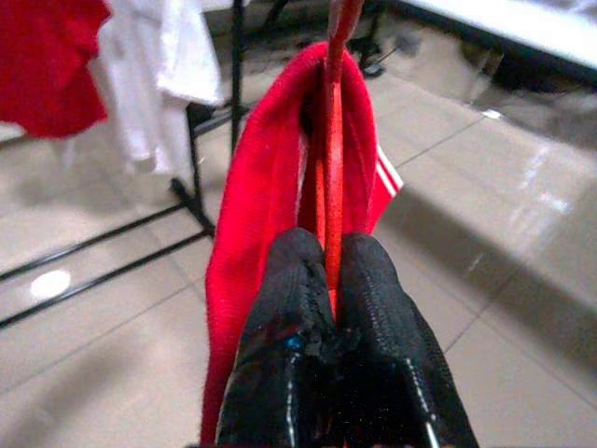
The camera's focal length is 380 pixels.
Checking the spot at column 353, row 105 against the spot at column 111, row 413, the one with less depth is the spot at column 353, row 105.
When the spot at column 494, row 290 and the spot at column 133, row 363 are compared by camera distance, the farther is the spot at column 494, row 290.
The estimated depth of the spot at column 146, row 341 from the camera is 33in.
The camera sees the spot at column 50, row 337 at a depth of 32in.
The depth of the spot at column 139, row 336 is 33in.
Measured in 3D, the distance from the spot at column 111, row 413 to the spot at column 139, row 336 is 6in.
